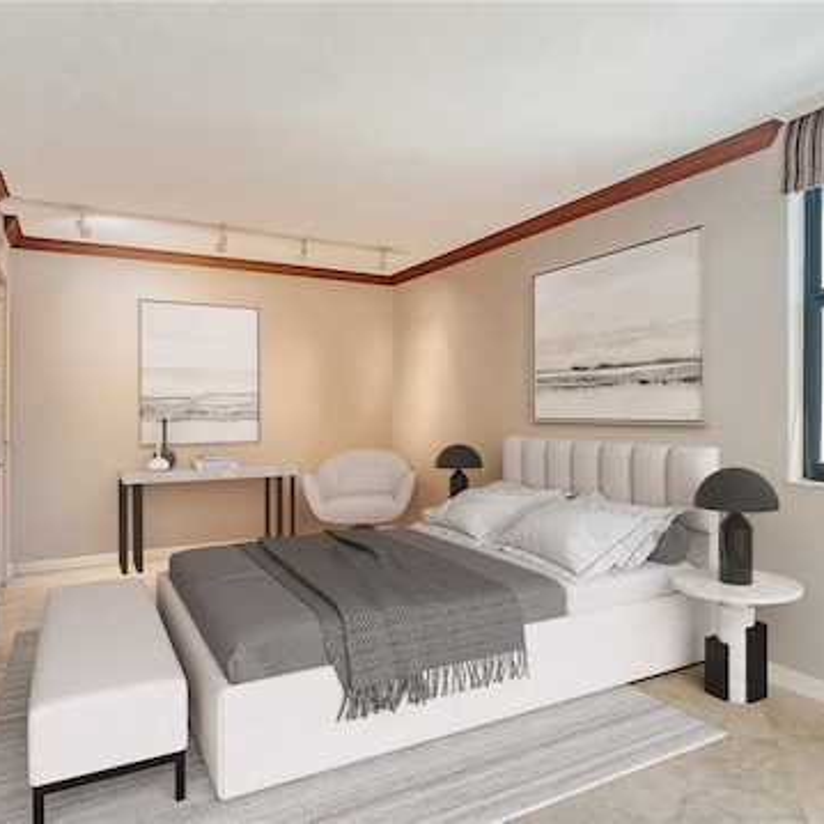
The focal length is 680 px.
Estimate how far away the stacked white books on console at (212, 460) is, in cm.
555.5
